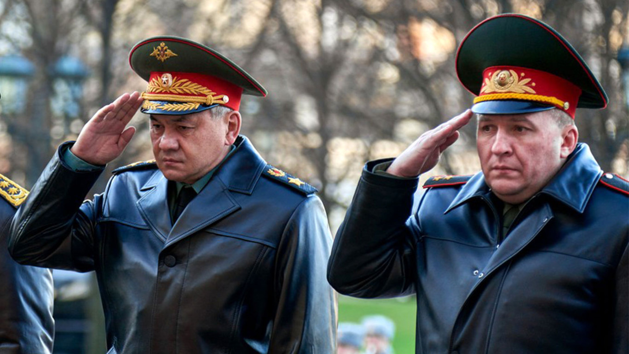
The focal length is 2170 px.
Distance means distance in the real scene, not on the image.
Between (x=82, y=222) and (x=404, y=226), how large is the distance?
1.76 m

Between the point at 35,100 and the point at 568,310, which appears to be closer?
the point at 568,310

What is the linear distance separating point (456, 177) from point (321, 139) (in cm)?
2454

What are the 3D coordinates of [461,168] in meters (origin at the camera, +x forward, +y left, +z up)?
(27.05, -1.84, 0.11)

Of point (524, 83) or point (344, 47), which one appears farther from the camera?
point (344, 47)

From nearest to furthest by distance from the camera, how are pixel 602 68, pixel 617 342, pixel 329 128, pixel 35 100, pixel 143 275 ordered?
pixel 617 342 → pixel 143 275 → pixel 602 68 → pixel 35 100 → pixel 329 128

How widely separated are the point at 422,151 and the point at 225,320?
47.5 inches

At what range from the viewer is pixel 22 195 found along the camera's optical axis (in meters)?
10.4

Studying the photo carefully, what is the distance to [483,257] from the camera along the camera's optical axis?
313 inches

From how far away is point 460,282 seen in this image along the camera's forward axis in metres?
7.96

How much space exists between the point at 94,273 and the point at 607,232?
16094 millimetres

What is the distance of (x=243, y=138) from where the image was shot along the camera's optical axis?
9766mm

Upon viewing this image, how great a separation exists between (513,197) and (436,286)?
0.47m

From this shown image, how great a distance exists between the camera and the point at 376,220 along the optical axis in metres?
8.20

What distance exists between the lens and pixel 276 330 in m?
8.87

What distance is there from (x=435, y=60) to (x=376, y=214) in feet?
67.0

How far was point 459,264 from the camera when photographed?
804 cm

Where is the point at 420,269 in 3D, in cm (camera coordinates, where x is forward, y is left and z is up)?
(833, -41, -35)

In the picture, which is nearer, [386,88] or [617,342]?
[617,342]

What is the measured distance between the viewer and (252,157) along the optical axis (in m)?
9.55

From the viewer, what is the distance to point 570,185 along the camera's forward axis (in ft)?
25.6

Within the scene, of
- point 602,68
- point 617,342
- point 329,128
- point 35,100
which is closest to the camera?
point 617,342

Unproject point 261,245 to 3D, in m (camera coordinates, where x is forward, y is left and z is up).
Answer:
(8.98, 0.22, -0.28)
